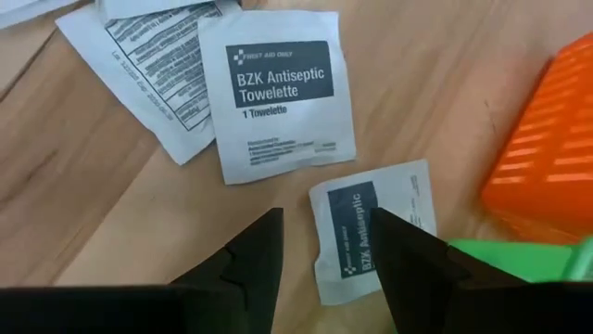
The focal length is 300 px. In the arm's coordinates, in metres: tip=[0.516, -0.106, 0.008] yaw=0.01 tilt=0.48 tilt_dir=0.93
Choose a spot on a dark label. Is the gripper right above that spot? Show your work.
Dark label: pixel (349, 223)
Where the gripper would land: (322, 215)
Offset right in the picture ≈ 0.012 m
Offset up in the picture ≈ -0.004 m
Picture right, in the arm's axes = (cos(yaw), sin(yaw)) = (cos(0.01), sin(0.01)) = (1.000, 0.010)
Picture up, in the arm's axes = (-sin(yaw), cos(yaw)) = (-0.010, 1.000)
Move = offset right · picture right + offset up · picture up = 0.012 · (1.000, 0.010) + (-0.004) · (-0.010, 1.000) = (0.012, -0.004) m
New position = tip + move = (0.516, -0.106) + (0.012, -0.004) = (0.528, -0.110) m
Length of the move = √(0.012² + (-0.004)²) = 0.013 m
Lined up (within 0.02 m)? 0.013 < 0.02, so yes
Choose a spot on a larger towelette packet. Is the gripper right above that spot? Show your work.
Larger towelette packet: pixel (277, 97)
Where the gripper would land: (322, 215)
Offset right in the picture ≈ -0.019 m
Offset up in the picture ≈ 0.043 m
Picture right, in the arm's axes = (cos(yaw), sin(yaw)) = (cos(0.01), sin(0.01)) = (1.000, 0.010)
Picture up, in the arm's axes = (-sin(yaw), cos(yaw)) = (-0.010, 1.000)
Move = offset right · picture right + offset up · picture up = -0.019 · (1.000, 0.010) + 0.043 · (-0.010, 1.000) = (-0.019, 0.043) m
New position = tip + move = (0.516, -0.106) + (-0.019, 0.043) = (0.497, -0.063) m
Length of the move = √((-0.019)² + 0.043²) = 0.047 m
Lined up (within 0.02 m)? 0.047 ≥ 0.02, so no
